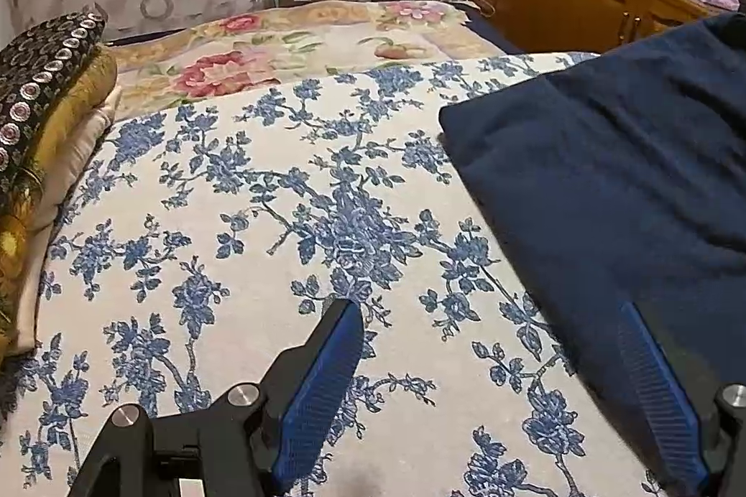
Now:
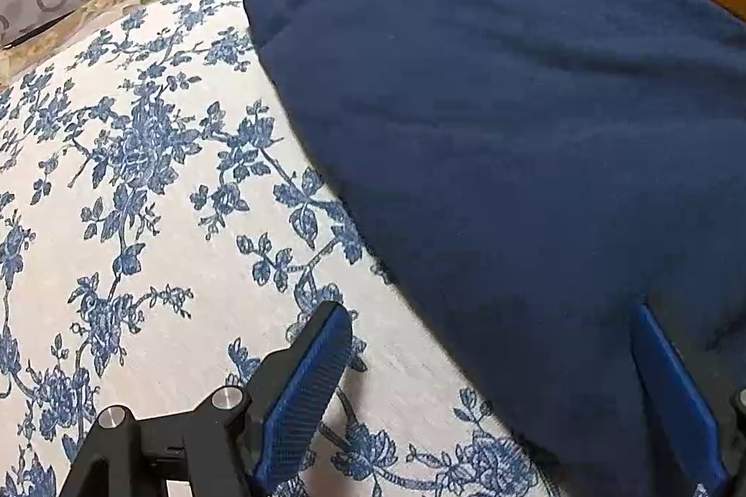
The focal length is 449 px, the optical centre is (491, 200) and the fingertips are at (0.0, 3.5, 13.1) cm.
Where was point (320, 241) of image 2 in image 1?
[544, 356]
